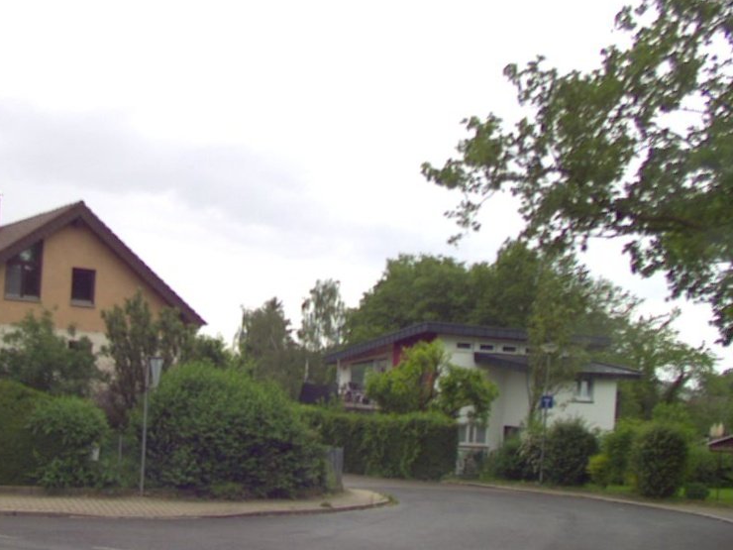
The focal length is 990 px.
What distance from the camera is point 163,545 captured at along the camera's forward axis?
13.4 m

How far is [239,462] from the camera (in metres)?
21.4

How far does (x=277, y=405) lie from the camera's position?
22889mm

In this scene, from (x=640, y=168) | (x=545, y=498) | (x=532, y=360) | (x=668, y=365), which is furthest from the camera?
(x=668, y=365)

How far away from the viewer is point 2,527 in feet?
49.9

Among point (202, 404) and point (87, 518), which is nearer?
point (87, 518)

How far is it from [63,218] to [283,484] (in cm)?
1607

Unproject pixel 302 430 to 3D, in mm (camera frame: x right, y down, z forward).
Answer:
(-1478, 3511, 23059)

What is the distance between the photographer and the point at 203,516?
19.0 metres

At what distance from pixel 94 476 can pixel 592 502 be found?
54.5ft

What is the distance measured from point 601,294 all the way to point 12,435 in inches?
1755

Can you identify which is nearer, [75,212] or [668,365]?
[75,212]

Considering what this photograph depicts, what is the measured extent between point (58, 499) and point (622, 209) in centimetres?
1191

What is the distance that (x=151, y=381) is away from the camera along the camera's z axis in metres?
24.3

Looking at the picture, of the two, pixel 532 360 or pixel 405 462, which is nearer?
pixel 405 462

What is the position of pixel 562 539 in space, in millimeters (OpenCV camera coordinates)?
(3316, 4430, 17523)

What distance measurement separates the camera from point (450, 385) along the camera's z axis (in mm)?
37322

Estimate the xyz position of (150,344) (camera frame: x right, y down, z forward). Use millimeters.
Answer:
(-5327, 1628, 24033)

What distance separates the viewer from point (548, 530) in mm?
19485

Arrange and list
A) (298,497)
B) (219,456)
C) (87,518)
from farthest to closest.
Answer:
(298,497)
(219,456)
(87,518)

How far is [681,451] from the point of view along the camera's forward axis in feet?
102

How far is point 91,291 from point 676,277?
2065cm

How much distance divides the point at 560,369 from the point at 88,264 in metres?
18.3
